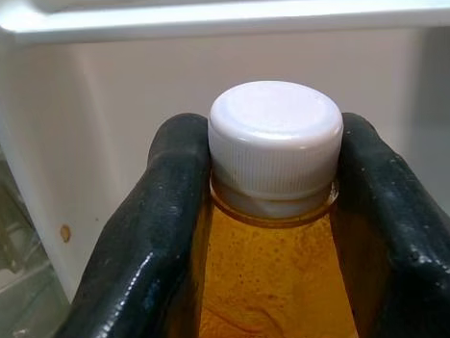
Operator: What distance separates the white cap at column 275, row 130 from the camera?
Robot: Estimated at 7.4 cm.
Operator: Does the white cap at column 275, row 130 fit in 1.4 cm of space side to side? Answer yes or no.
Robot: no
